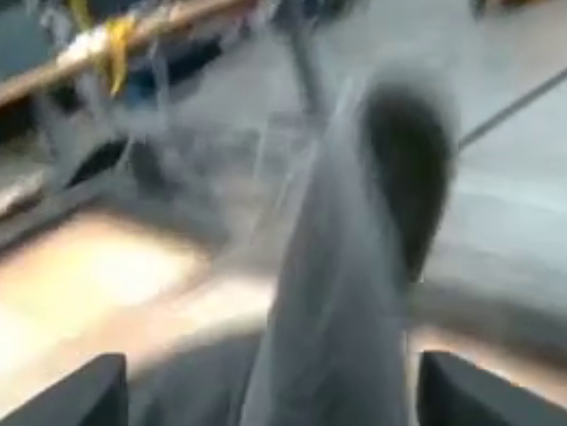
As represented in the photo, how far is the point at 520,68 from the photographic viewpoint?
10.182ft

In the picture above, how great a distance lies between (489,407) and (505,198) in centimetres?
215.0

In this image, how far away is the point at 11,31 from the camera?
2.125 m

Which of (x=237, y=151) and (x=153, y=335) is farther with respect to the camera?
(x=237, y=151)

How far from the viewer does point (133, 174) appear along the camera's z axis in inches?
26.39

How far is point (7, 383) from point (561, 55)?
10.082 feet

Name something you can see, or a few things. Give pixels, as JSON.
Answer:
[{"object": "hat", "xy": [339, 366]}]

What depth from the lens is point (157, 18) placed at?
94.36 inches

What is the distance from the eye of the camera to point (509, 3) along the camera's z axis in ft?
13.039

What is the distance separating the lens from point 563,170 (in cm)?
219.7

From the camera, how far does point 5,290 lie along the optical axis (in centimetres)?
54.6

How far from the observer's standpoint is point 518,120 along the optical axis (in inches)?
104.45

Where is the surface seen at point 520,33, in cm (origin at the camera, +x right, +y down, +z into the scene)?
(111.0, -84.8, 354.3)

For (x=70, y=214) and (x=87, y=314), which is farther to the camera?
(x=70, y=214)

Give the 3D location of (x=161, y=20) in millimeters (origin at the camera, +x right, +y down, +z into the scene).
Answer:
(-419, -645, 2365)

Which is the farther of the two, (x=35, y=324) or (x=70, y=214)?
(x=70, y=214)

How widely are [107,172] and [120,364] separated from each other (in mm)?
579

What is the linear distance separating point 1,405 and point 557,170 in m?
2.074
